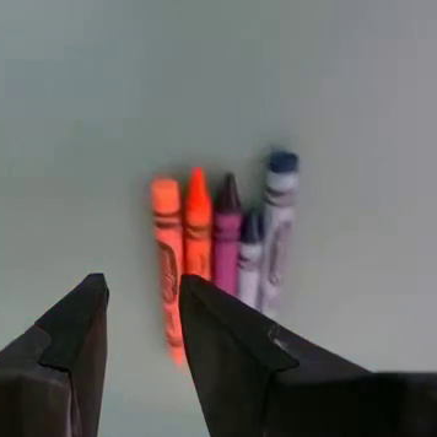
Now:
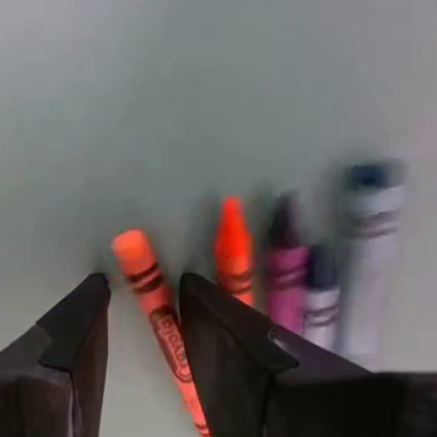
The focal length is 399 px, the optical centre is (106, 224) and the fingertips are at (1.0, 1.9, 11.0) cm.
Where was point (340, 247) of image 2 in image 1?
[263, 211]
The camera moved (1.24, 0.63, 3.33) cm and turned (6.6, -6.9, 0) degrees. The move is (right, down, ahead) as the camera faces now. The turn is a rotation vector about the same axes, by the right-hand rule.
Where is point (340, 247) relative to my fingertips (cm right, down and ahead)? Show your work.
Match in image 1: (263, 211)
Lens distortion: small
Without the rotation = (263, 211) rotated by (-6.6, 6.9, 0) degrees = (322, 258)
Shift in x = 322 - 340 = -18 px
Pixels from centre = 322 - 106 = 216 px
Depth = (focal length × move right - pixels from centre × move ahead) / shift = (399 × 1.24 - 216 × 3.33) / (-18) = (494.76 - 719.28) / (-18) = -224.52 / (-18) = 12.5 cm
Right of the camera = (x - centre x) × depth / focal length = (340 - 106) × 12.5 / 399 = 7.3 cm
Down from the camera = (y - centre y) × depth / focal length = (247 - 224) × 12.5 / 399 = 0.7 cm
Offset = (right, down, depth) - fingertips = (7.3, 0.7, 12.5) - (1.0, 1.9, 11.0) = (6.3, -1.2, 1.5) cm
Would the fingertips close on that exact spot? no
